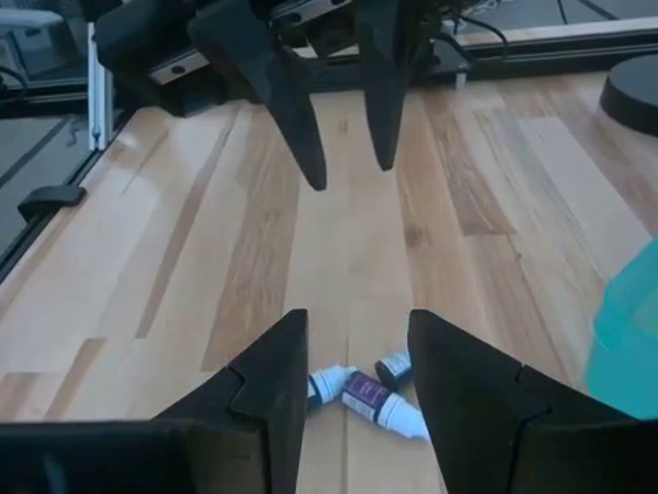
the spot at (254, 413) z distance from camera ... 6.0 centimeters
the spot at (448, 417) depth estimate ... 8.2 centimeters
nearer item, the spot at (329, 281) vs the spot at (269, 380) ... the spot at (269, 380)
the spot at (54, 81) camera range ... 61.4 centimeters
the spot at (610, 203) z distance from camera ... 35.4 centimeters
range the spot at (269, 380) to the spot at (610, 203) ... 37.0 centimeters
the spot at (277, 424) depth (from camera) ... 6.7 centimeters
